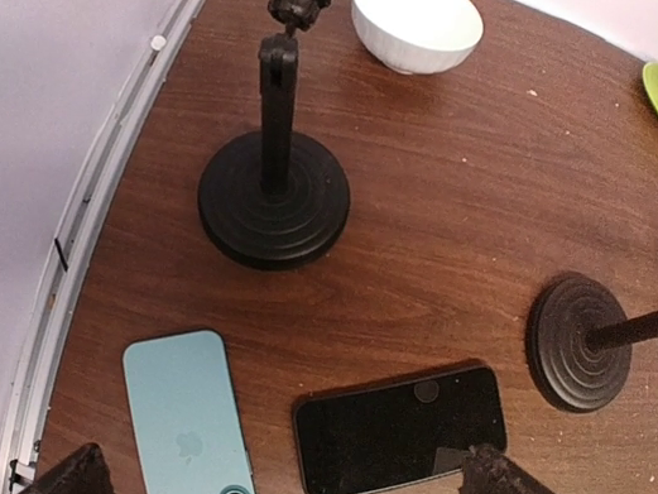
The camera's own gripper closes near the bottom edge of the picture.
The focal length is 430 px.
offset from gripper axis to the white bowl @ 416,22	Right: 12.0 cm and up: 14.3 cm
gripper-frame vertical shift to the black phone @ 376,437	Down: 12.8 cm
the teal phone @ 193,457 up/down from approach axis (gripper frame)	Down: 13.6 cm
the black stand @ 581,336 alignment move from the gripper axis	Right: 22.8 cm and down: 8.2 cm
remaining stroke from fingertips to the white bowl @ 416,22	34.3 cm
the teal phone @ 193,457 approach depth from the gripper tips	11.0 cm
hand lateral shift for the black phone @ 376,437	Right: 5.9 cm
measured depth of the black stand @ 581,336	27.0 cm
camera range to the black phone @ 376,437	25.7 cm
